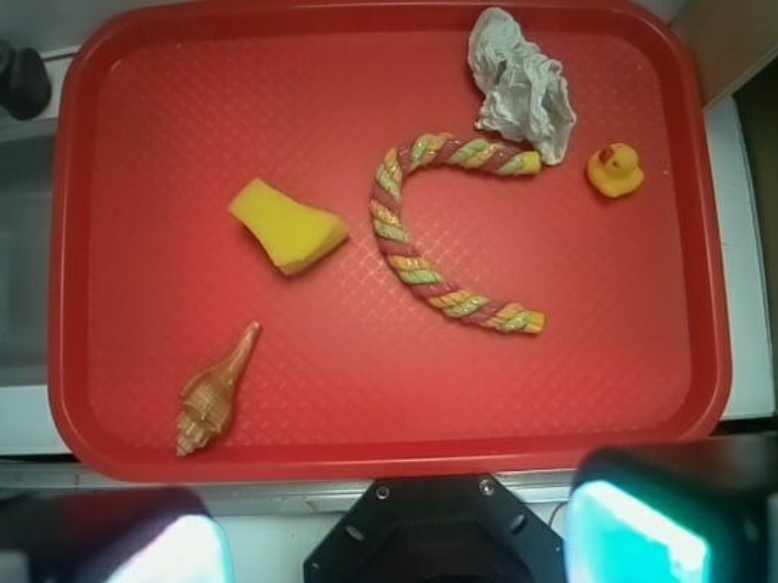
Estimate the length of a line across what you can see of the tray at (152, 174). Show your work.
True size ≈ 41.4 cm
Opposite edges: (52, 240), (717, 240)
Apparent size = 717 - 52 = 665 px
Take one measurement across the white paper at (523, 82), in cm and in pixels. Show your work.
True size ≈ 5.1 cm
Opposite edges: (497, 132), (541, 50)
Apparent size = √((541 - 497)² + (132 - 50)²) = 93 px
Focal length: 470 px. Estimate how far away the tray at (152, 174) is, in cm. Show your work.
Distance from the camera = focal length · true size / apparent size = 470 · 41.4 / 665 = 29.3 cm
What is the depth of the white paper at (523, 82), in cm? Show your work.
Distance from the camera = focal length · true size / apparent size = 470 · 5.1 / 93 = 25.8 cm
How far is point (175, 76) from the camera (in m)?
0.297
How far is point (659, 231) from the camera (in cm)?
29.9
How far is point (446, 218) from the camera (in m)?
0.294
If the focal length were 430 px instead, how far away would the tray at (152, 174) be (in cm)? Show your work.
Distance from the camera = focal length · true size / apparent size = 430 · 41.4 / 665 = 26.8 cm
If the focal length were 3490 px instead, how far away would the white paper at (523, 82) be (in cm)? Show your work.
Distance from the camera = focal length · true size / apparent size = 3490 · 5.1 / 93 = 191.4 cm
